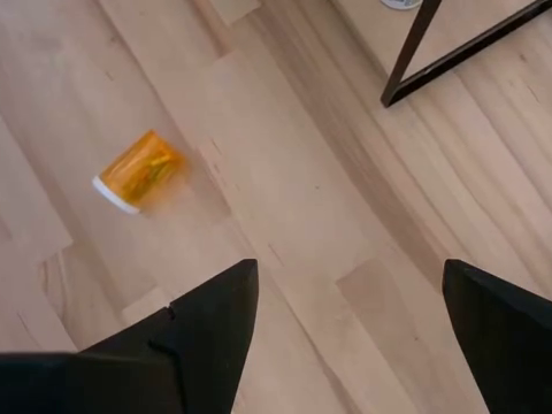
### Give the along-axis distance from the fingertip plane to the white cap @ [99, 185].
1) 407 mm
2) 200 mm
2) 200 mm

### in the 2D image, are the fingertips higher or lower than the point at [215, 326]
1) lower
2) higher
2) higher

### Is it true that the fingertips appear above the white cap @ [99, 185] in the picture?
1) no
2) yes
1) no

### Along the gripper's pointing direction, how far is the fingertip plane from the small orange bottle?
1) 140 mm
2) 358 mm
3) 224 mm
3) 224 mm

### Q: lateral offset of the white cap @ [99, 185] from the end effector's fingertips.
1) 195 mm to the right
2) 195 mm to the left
2) 195 mm to the left

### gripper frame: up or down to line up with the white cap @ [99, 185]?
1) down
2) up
1) down

